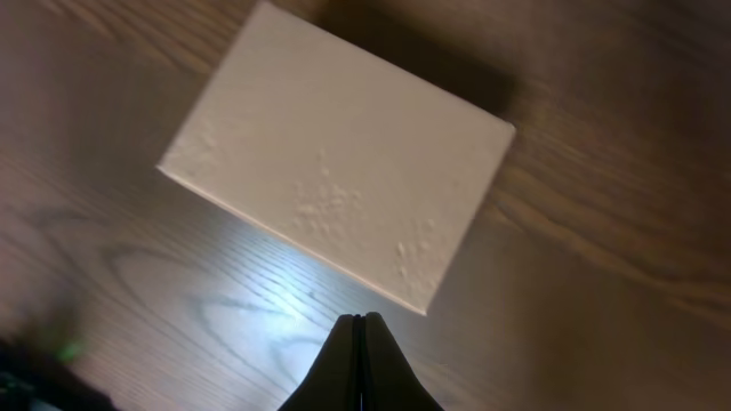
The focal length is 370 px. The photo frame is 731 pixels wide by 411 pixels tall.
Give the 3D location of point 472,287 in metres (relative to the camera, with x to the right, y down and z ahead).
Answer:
(0.106, 0.080, 0.358)

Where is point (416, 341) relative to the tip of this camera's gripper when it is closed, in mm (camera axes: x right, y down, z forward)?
(54, 103, 275)

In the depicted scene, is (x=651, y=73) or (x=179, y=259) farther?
(x=179, y=259)

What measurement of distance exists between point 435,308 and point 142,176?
0.332 metres

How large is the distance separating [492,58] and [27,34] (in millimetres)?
475

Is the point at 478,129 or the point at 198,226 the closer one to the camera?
the point at 478,129

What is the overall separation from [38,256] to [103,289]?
86 mm

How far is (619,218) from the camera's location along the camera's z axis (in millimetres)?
335

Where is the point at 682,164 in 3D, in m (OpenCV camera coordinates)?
(0.283, -0.034, 0.324)

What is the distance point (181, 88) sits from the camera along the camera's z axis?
0.373m

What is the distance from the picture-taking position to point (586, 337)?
0.349 metres

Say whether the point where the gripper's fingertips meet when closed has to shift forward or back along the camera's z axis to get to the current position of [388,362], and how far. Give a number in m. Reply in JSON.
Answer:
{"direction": "back", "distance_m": 0.026}

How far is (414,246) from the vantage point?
25.8 cm

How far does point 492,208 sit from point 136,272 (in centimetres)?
37.8

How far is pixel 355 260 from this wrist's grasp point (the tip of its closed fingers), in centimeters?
16.8

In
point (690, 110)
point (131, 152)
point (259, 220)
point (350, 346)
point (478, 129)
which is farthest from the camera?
point (131, 152)

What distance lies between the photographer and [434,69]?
0.341 meters

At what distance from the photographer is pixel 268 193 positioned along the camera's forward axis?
0.264 m

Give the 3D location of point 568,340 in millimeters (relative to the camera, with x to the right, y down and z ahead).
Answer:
(197, 131, 351)

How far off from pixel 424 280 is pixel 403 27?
0.231m

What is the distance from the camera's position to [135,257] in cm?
39.9

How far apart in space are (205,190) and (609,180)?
0.344 meters

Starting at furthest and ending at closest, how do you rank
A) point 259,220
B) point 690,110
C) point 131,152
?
point 131,152 > point 690,110 > point 259,220

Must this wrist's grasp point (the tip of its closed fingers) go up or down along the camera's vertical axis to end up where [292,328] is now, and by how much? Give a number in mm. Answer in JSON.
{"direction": "down", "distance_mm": 94}

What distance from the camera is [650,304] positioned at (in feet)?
1.112

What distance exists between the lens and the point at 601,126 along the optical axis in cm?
32.9

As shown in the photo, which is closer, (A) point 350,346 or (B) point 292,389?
(A) point 350,346
